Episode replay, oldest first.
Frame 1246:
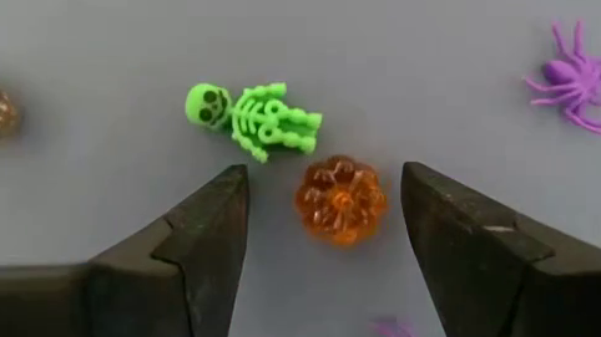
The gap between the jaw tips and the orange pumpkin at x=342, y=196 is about 8 millimetres.
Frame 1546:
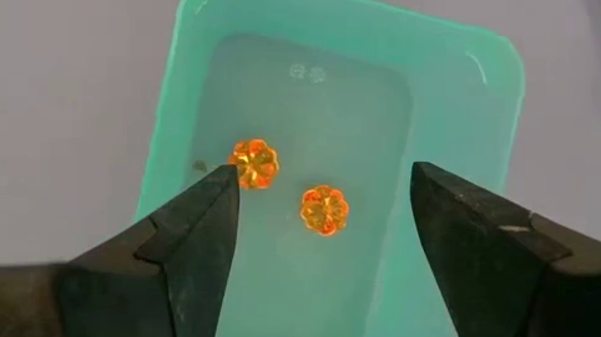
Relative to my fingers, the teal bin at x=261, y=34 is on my left.
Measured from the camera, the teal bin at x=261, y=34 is 195 millimetres away.
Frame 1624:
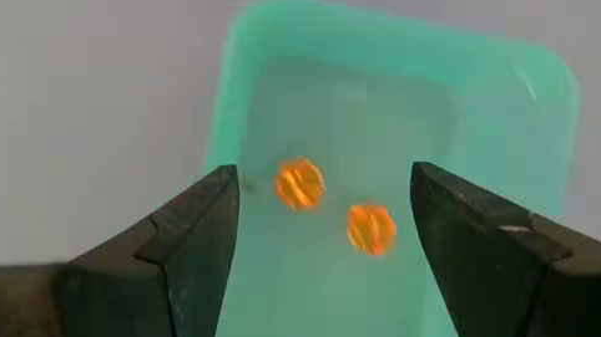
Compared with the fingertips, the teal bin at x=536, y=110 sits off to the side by 89 millimetres right.
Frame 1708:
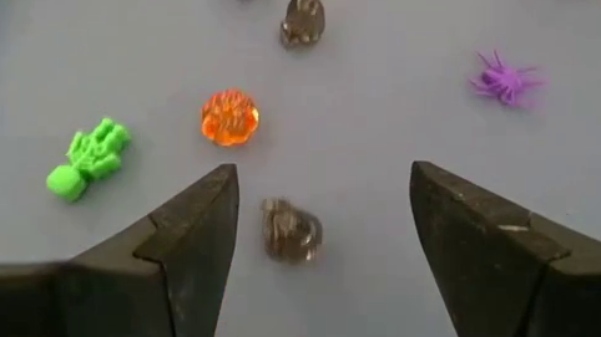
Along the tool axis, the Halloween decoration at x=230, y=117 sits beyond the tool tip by 59 millimetres.
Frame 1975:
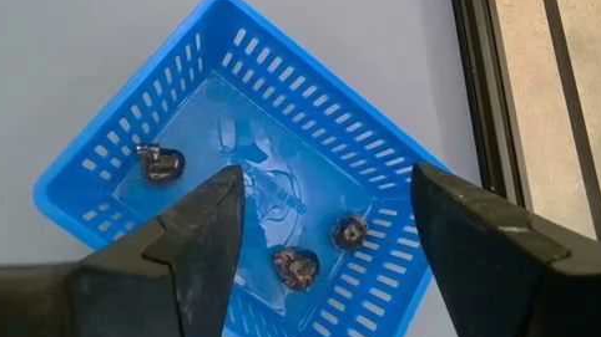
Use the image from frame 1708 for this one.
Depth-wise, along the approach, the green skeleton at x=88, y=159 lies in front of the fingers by 42 millimetres.
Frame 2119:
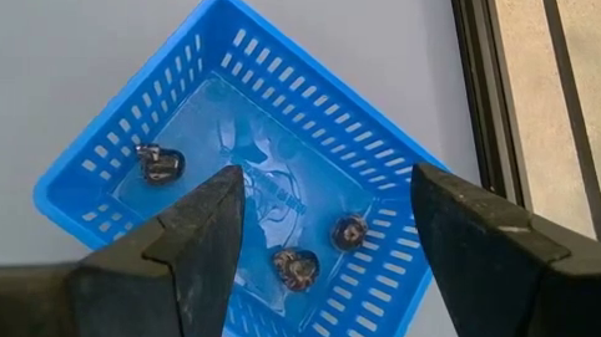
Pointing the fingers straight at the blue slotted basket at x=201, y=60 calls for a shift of 52 millimetres left and 14 millimetres up.
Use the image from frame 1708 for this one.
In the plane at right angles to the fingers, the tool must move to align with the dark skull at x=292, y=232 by 8 millimetres left and 28 millimetres down.
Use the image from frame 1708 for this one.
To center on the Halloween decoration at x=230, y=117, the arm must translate left.
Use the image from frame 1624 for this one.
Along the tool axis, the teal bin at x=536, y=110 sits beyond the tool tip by 55 millimetres.
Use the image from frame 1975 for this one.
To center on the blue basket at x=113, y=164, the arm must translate left.
